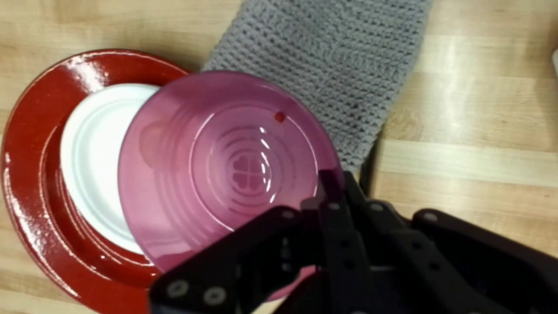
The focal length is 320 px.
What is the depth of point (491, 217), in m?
0.265
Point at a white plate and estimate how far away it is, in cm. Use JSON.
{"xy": [96, 170], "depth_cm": 27.9}
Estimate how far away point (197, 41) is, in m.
0.259
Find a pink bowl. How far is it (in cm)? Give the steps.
Location: (244, 152)
Edges: (120, 199), (308, 111)
Size in pixels = √((308 - 120)² + (199 - 111)²) = 208 px
Actual size ≈ 12.3 cm
Depth = focal length × actual size / size in pixels = 320 × 12.3 / 208 = 18.9 cm
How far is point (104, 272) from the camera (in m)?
0.304
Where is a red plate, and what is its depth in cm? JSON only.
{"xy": [25, 174], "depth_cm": 28.6}
